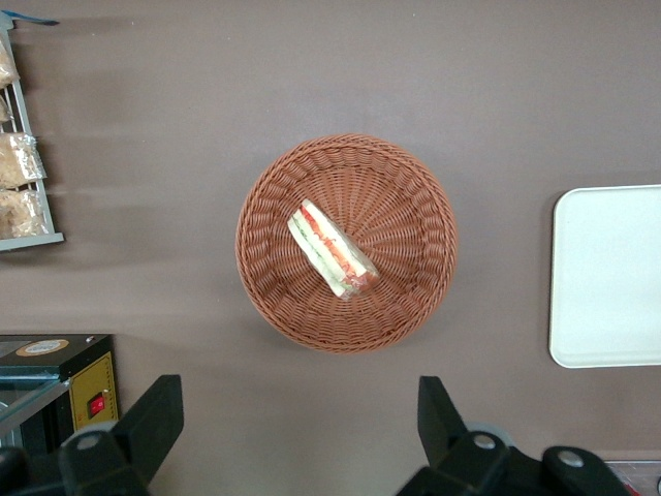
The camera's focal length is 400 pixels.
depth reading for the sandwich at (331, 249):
486 mm
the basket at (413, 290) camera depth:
565 mm
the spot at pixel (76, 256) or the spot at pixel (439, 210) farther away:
the spot at pixel (76, 256)
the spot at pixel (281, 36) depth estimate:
546 mm
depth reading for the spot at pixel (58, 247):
597 mm
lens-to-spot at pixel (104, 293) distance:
606 mm
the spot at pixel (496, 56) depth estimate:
542 mm
